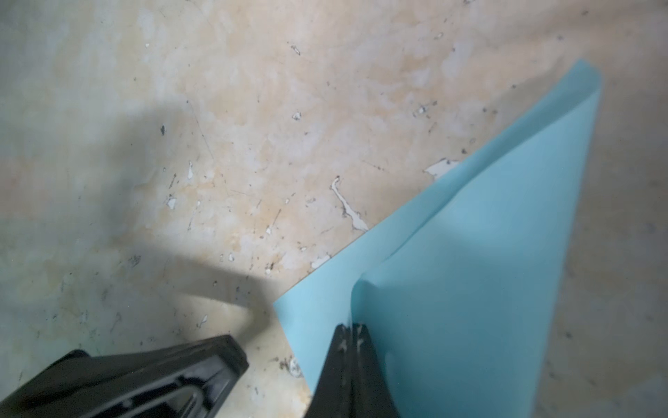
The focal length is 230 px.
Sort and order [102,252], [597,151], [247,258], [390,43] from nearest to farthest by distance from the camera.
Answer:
1. [597,151]
2. [390,43]
3. [247,258]
4. [102,252]

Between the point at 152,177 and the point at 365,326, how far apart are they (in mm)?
165

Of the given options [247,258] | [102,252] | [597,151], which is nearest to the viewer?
[597,151]

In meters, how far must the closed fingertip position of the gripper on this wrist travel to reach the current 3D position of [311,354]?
0.022

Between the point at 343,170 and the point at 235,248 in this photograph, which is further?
the point at 235,248

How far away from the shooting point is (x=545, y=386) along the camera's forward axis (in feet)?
0.244

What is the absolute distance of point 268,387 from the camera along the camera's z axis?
114 mm

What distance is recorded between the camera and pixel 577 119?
0.073 m

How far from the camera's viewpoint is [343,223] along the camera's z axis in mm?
102

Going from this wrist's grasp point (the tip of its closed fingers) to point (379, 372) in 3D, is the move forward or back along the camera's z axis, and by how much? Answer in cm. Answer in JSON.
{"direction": "back", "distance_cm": 3.0}

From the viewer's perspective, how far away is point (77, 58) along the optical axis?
0.209m

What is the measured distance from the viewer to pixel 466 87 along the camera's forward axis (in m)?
0.085

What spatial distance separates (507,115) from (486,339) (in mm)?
72

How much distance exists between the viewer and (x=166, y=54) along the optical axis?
156 millimetres

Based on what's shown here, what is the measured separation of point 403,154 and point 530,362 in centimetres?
7.8

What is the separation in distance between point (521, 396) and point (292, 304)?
9.0 cm

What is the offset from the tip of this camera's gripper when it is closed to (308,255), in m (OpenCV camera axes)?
(-0.017, -0.029, 0.013)

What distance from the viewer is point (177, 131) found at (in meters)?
0.149

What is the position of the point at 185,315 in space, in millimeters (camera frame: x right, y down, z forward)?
(-95, 62, 140)

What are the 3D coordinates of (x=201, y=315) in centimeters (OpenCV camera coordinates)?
(-8.2, 6.0, 13.4)

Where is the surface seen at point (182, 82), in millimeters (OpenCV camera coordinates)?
(-103, -72, 148)

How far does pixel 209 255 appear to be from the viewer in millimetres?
133

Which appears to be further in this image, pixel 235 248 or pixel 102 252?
pixel 102 252

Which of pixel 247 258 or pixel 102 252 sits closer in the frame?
pixel 247 258

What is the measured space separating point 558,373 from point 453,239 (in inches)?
1.90

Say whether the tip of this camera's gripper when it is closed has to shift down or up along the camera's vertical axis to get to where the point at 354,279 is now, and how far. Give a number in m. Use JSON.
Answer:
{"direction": "up", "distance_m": 0.021}

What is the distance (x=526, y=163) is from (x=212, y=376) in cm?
13.5
